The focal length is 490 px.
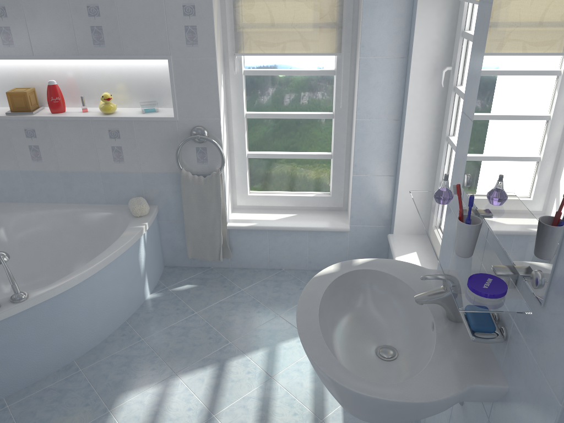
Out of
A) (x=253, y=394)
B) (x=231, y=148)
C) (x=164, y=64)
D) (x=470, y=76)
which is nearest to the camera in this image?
(x=470, y=76)

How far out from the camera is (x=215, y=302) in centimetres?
288

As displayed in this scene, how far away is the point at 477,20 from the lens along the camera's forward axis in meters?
1.46

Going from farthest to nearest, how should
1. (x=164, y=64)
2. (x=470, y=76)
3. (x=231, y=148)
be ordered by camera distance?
(x=231, y=148) > (x=164, y=64) > (x=470, y=76)

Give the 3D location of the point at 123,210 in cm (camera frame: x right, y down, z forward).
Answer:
(-97, -1, 298)

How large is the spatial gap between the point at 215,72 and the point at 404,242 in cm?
143

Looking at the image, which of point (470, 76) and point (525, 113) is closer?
point (525, 113)

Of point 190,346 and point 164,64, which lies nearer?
point 190,346

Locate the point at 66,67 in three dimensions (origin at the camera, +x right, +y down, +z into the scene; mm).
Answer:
(-1269, -850, 2882)

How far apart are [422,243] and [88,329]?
6.13 ft

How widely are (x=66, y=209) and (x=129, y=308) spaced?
0.77m

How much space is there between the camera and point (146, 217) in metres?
2.89

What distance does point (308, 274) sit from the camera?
313 cm

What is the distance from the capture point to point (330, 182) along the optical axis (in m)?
3.11

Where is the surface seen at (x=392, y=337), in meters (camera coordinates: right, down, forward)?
(0.35, 0.40, 1.54)

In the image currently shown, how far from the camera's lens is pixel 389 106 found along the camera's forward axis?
267 cm

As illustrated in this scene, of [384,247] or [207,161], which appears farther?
[384,247]

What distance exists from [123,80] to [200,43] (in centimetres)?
60

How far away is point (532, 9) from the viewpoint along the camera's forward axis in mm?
1084

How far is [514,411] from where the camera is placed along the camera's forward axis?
1151mm

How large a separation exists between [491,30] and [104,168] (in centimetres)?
231

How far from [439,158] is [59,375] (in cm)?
222

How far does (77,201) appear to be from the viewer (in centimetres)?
306
